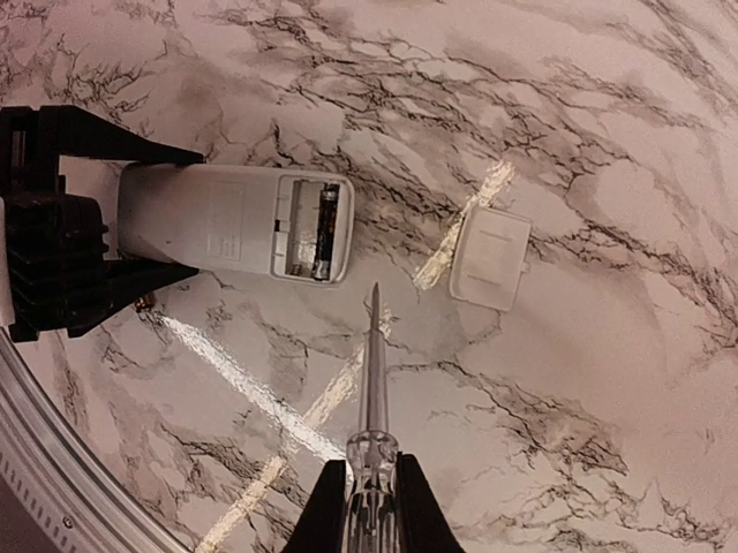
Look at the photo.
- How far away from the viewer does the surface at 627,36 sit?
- About 19.2 cm.
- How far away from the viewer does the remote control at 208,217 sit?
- About 18.4 cm.
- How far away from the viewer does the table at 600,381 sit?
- About 18.2 cm.
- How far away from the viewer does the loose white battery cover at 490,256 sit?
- About 19.2 cm.
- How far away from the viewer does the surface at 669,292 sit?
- About 18.0 cm.
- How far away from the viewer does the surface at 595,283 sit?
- About 18.6 cm.
